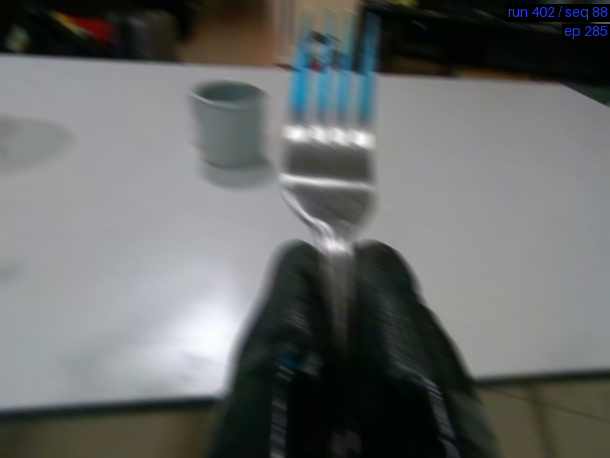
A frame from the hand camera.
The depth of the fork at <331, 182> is 11 cm.
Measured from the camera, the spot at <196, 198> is 40 cm away.
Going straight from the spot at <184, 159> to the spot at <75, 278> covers 20 cm.
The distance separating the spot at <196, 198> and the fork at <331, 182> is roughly 31 cm.
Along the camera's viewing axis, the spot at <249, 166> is 45 cm out.
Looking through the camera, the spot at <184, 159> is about 46 cm away.
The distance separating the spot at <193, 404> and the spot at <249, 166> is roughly 28 cm.
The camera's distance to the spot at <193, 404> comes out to 23 cm.
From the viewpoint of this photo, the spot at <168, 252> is 33 cm away.
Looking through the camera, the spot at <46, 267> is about 31 cm away.
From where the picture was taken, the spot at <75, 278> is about 30 cm away.
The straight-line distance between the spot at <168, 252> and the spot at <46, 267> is 9 cm.
